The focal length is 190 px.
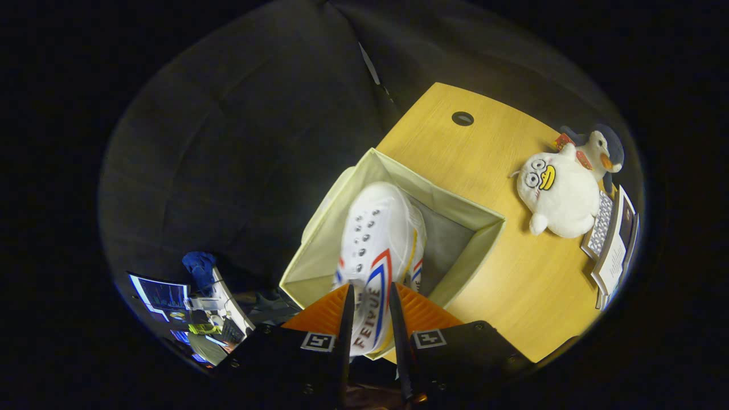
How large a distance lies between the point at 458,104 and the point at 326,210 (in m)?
0.44

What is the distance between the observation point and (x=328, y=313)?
0.320 feet

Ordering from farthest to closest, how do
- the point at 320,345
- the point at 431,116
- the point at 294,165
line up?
the point at 294,165
the point at 431,116
the point at 320,345

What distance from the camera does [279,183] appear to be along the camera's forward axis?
665mm

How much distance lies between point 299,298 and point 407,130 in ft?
1.48

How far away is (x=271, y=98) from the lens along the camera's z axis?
0.41 meters

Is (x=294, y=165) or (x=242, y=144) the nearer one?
(x=242, y=144)

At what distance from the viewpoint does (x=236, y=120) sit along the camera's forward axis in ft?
1.24

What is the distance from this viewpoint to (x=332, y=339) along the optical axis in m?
0.07

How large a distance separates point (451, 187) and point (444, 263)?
16.7 cm

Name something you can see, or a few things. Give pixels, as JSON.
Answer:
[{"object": "book", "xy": [598, 230]}, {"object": "counter", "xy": [529, 285]}, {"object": "storage box", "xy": [455, 205]}]

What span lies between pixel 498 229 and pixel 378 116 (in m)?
0.83

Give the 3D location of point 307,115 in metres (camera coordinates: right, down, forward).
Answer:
(-0.226, -0.390, 0.548)

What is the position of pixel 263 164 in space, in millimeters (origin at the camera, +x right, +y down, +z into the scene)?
(-379, -195, 561)

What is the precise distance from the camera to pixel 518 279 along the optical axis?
252mm

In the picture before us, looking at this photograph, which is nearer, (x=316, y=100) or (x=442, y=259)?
(x=442, y=259)

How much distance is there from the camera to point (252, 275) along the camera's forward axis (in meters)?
0.87

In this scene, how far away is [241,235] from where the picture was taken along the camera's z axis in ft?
2.19
